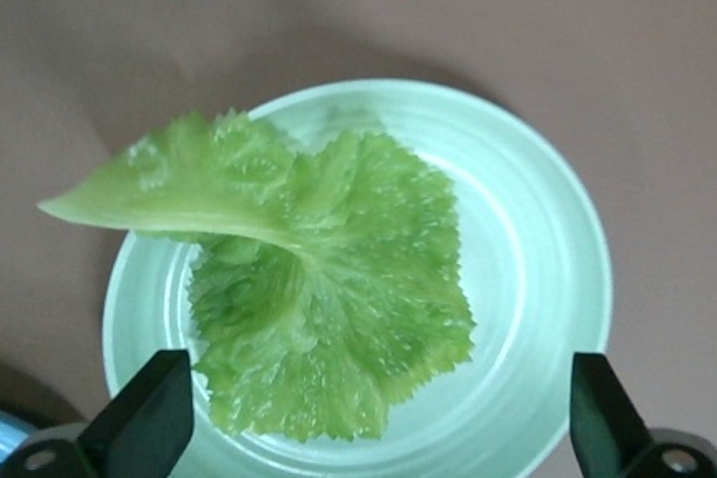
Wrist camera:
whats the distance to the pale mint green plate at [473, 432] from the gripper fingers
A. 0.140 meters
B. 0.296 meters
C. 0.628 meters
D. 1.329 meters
A.

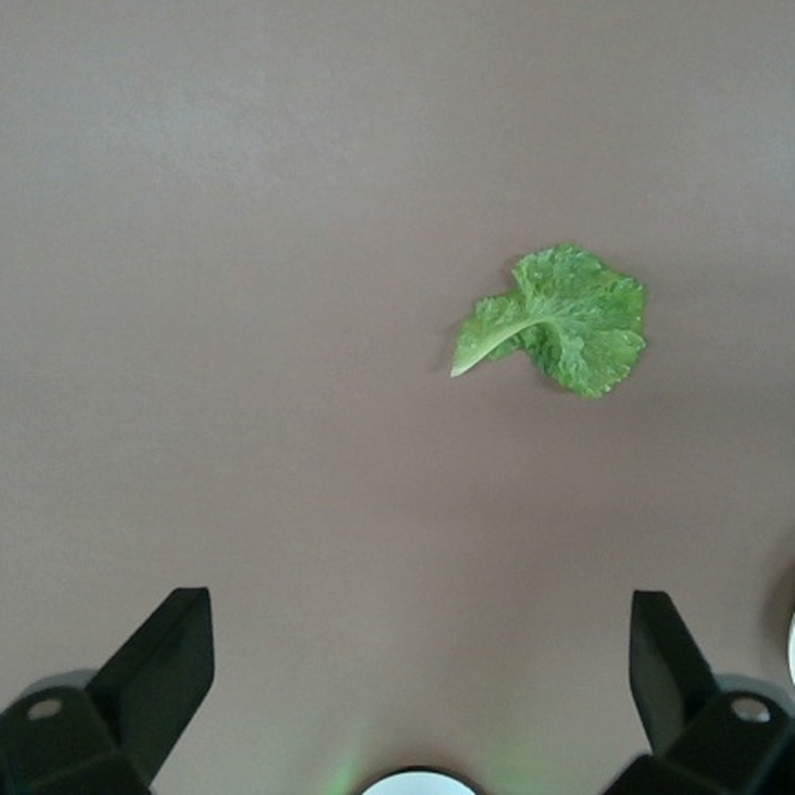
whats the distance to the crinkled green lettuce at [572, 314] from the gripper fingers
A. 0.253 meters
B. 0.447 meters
B.

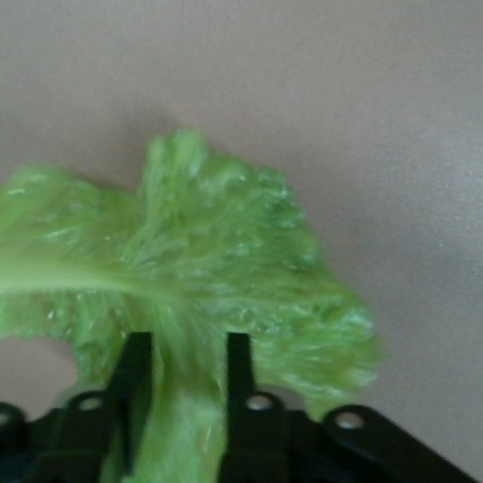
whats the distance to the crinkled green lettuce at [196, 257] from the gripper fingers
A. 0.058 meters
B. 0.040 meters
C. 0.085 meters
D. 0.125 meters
B.

